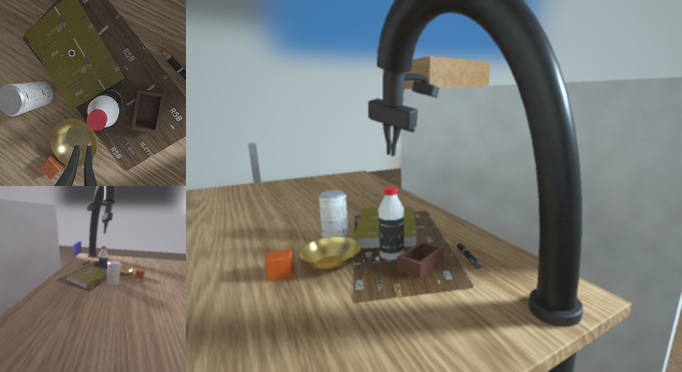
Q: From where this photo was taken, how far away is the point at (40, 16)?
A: Approx. 0.394 meters.
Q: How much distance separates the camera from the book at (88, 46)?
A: Approx. 0.341 meters.
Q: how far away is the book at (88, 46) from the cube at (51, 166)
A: Approx. 0.323 meters.
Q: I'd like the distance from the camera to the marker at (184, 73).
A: Approx. 0.311 meters.
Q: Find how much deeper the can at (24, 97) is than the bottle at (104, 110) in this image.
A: Approx. 0.066 meters.
